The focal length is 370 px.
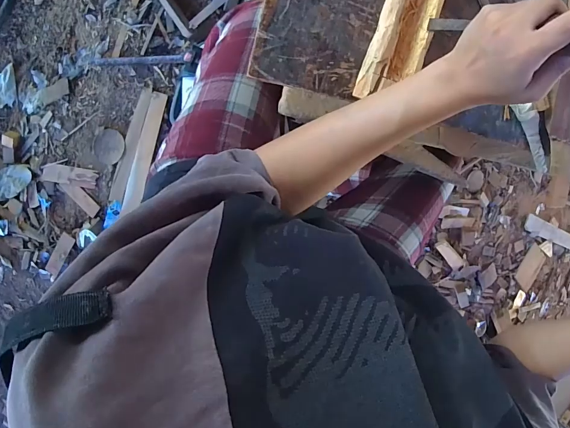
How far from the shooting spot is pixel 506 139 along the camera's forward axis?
0.401 m

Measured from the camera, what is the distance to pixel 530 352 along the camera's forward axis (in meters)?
0.314

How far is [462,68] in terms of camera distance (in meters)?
0.251

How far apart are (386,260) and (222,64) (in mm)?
364

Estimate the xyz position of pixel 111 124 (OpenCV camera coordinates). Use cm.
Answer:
(-49.5, -23.0, 93.4)

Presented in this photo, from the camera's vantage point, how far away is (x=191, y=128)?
0.474m

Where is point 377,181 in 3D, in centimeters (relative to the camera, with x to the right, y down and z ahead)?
(15.6, -5.4, 61.2)

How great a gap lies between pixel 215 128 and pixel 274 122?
0.284ft

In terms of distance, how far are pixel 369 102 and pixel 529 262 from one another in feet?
5.047

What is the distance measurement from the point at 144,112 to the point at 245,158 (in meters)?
0.754

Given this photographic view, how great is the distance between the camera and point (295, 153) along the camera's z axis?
30.9 cm

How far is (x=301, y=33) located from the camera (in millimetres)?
323

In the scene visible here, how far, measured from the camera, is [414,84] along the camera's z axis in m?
0.280

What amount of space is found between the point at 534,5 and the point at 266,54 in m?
0.237

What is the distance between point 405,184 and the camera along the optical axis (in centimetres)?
59.5

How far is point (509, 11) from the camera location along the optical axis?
0.197 meters

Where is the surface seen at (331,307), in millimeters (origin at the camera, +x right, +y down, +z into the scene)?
(26, 54, 210)
